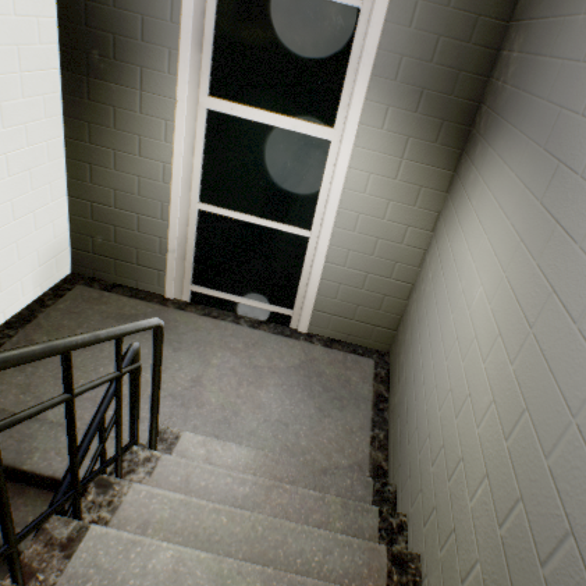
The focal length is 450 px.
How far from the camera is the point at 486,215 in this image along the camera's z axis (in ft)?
7.24

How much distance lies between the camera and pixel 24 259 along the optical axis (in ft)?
11.9

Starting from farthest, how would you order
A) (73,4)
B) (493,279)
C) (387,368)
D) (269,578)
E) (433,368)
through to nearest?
(387,368)
(73,4)
(433,368)
(493,279)
(269,578)

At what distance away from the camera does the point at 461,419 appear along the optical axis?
1.93m

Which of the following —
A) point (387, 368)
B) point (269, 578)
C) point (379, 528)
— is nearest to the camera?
point (269, 578)

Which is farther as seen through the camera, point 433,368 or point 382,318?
point 382,318

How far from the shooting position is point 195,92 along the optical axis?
333cm

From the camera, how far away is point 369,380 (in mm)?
3737

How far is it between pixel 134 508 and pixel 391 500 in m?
1.43

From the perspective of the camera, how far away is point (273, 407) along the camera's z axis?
3344 mm

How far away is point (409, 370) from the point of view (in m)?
3.10

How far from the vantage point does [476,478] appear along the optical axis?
5.40 ft

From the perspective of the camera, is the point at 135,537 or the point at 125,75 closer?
the point at 135,537

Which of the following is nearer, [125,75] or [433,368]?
[433,368]

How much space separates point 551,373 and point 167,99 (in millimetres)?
3117

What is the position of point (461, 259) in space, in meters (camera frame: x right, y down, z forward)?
(0.98, -0.20, 2.47)

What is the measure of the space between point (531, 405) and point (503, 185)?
1.15m

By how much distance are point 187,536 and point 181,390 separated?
1.42 m

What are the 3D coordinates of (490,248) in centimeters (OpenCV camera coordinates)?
(95, -22, 203)

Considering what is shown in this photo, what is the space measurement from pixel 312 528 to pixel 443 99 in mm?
2695

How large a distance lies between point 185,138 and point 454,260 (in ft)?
7.24

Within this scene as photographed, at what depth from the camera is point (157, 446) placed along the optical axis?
2.74 metres

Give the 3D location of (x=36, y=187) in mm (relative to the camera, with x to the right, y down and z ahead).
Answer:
(-1899, -810, 3506)
